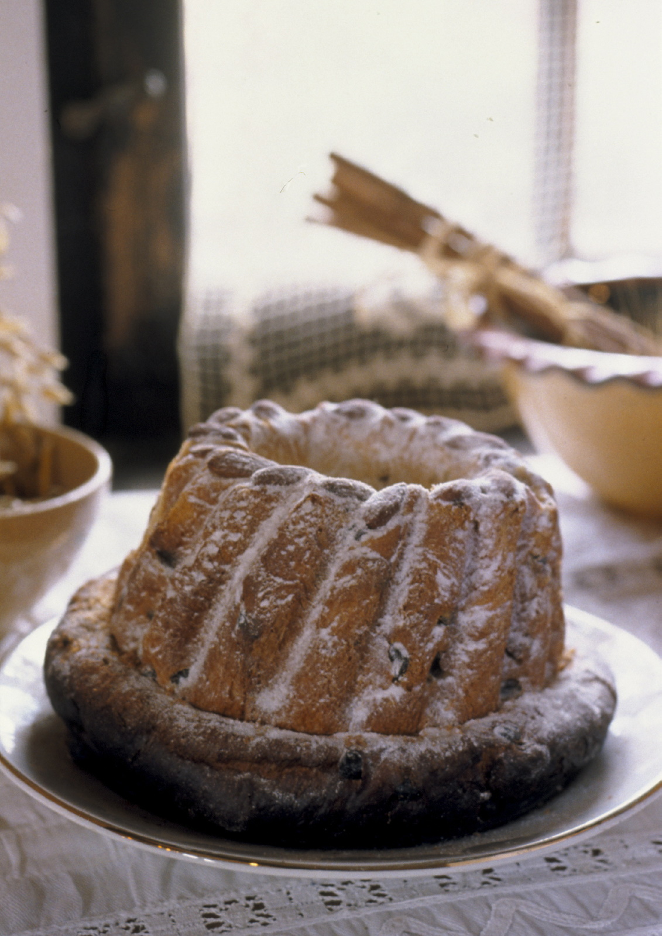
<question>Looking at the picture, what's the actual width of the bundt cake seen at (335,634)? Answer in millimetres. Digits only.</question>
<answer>225</answer>
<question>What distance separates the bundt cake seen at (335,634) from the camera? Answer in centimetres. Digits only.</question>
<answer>59.3</answer>
